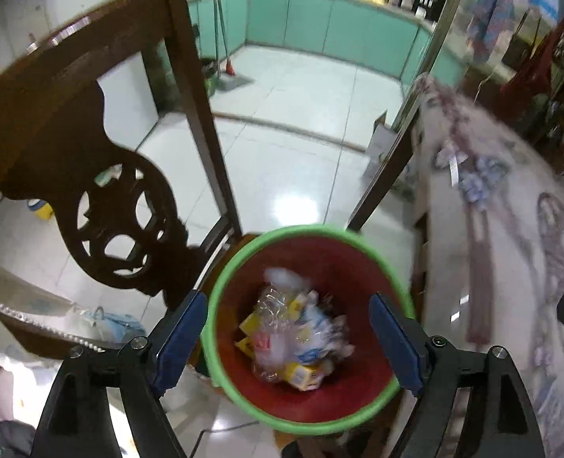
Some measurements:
Query: How far is it from the bin @ (228, 282) over to the carved dark wooden chair @ (110, 211)?
Result: 16.0 centimeters.
Query: Now find how far the white tiled floor @ (291, 164) is from point (154, 363).
Result: 122.3 centimeters.
Query: I'm trying to figure out how much farther back point (209, 184) is than the bin @ (228, 282). Any idea?
Result: 16.4 centimeters.
